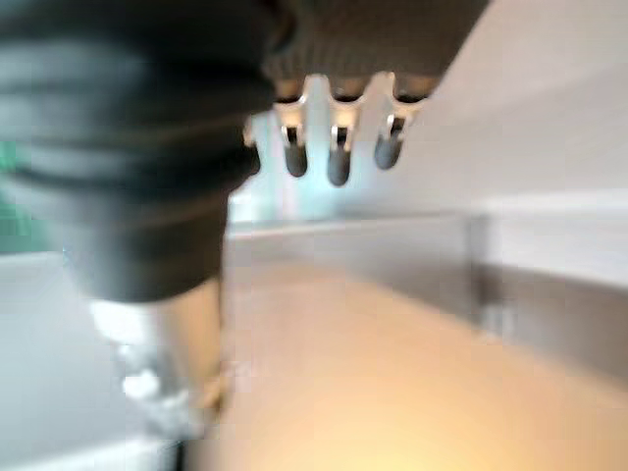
Point (x=392, y=22) sits 6.3 cm from the camera.
Measured in 3D, the distance from point (x=169, y=96) to point (x=406, y=80) is 8.7 cm.
In the depth comparison of point (x=406, y=80) and point (x=214, y=131), the closer one is point (x=214, y=131).
From the lens, point (x=169, y=96) is about 4.4 cm away.
Seen from the camera, point (x=168, y=322) lies at a depth of 6.8 cm.
